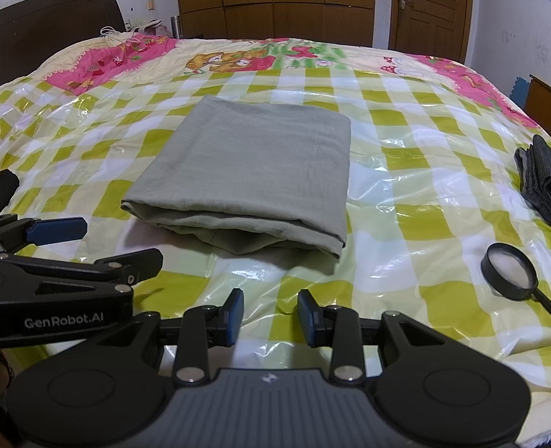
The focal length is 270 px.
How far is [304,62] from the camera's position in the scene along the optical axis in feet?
1.933

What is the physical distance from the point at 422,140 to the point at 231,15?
2309 mm

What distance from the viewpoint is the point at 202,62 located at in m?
0.722

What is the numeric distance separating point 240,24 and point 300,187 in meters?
2.374

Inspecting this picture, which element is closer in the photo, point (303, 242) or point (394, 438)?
point (394, 438)

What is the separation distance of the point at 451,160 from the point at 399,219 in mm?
153

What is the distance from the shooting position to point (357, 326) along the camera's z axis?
8.1cm

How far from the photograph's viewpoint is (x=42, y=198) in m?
0.281

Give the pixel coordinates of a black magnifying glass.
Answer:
(510, 274)

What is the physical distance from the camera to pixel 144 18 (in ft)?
4.077

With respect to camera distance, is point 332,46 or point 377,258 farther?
point 332,46

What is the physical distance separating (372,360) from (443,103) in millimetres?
510

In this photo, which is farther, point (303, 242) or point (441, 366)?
point (303, 242)

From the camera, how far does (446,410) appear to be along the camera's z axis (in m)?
0.038

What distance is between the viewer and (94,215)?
0.823 ft

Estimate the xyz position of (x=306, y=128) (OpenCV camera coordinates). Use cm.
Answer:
(3.8, -11.5, 30.7)

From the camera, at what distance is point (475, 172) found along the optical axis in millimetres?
287

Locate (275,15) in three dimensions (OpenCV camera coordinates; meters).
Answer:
(0.016, -1.766, 1.766)
